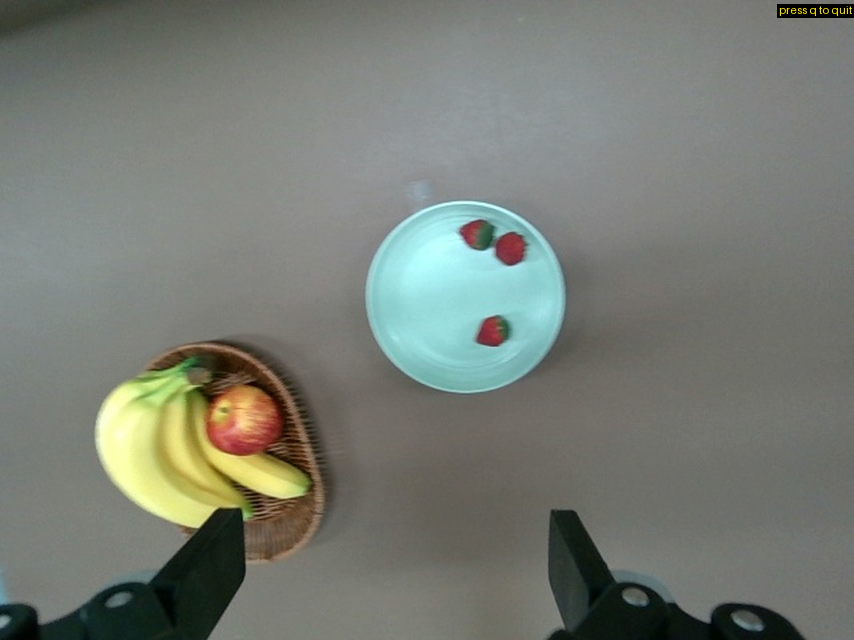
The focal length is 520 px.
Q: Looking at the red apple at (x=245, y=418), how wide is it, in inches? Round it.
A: 3
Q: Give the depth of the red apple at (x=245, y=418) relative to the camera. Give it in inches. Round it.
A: 21
